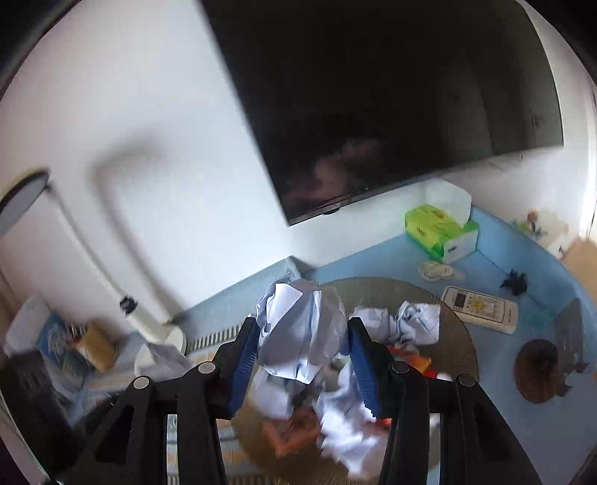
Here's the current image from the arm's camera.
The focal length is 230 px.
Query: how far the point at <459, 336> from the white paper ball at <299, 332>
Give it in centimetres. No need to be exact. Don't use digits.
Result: seventeen centimetres
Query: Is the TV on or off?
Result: It looks off.
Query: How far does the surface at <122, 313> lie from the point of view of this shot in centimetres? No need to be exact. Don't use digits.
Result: forty-five centimetres
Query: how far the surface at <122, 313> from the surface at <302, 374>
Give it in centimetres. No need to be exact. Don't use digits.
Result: fifty-seven centimetres
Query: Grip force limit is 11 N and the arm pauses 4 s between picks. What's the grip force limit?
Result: 11 N
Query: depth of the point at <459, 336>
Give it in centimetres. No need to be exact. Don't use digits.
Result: eighteen centimetres
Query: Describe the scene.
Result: A gripper with dark blue finger pads holds a crumpled piece of white paper above a round mat with more crumpled paper and some orange items. The mat sits on a light blue surface with a tissue pack, a remote control and a white lamp around it. A large dark screen is mounted on the white wall behind.
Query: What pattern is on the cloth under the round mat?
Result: The cloth has stripes.
